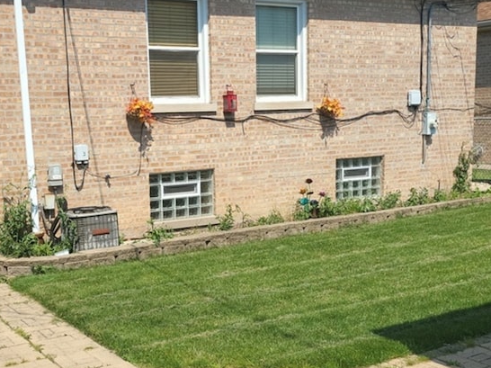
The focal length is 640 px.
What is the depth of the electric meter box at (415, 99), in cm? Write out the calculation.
Endpoints: (414, 89), (414, 108)
Actual size ≈ 36.1 cm
Size in the image = 108 − 89 = 19 px
Distance = focal length × actual size ÷ size in the image = 640 × 36.1 ÷ 19 = 1216.0 cm
